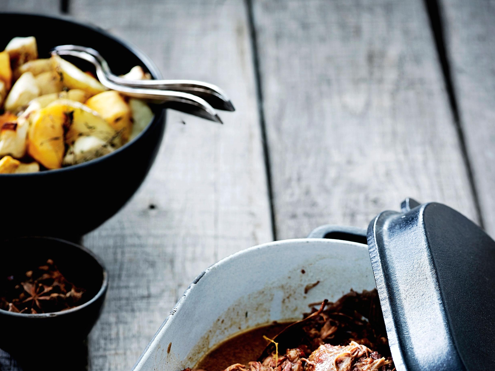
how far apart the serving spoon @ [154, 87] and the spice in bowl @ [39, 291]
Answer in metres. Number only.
0.216
